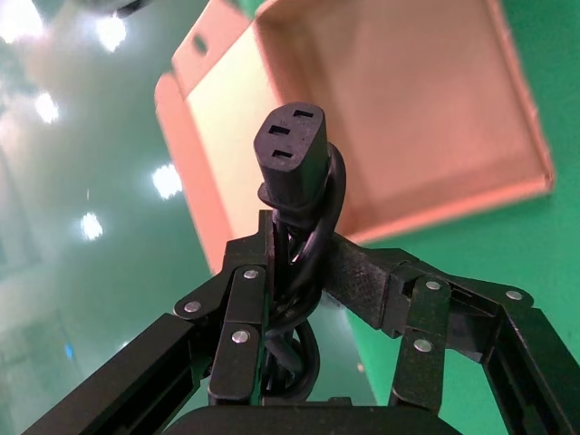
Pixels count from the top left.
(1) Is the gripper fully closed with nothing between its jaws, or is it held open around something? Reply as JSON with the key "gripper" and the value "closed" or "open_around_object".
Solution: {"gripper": "open_around_object"}
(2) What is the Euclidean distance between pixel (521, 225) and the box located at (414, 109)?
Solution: 0.138 m
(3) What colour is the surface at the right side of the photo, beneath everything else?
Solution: Green
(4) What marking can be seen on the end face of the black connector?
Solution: Three rectangular slots
